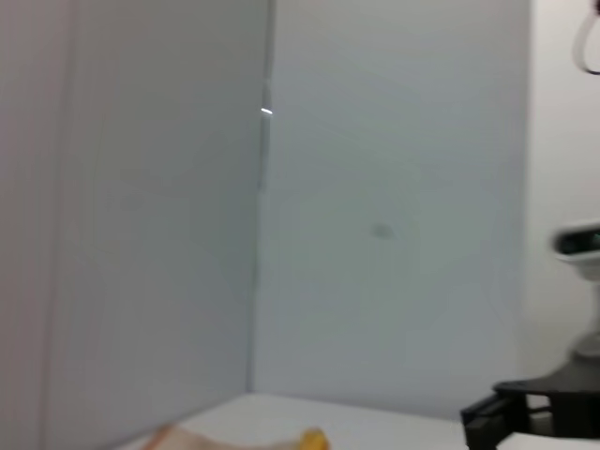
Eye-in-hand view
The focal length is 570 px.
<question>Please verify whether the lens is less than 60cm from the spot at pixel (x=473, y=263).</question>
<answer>No</answer>
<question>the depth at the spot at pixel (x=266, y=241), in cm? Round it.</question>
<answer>93cm</answer>
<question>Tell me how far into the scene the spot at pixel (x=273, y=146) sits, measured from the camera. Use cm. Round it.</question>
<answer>93cm</answer>
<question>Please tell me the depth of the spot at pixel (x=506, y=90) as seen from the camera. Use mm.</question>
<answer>830mm</answer>
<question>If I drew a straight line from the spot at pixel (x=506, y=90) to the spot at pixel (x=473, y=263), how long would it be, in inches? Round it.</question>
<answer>10in</answer>
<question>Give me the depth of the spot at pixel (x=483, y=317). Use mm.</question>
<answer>816mm</answer>
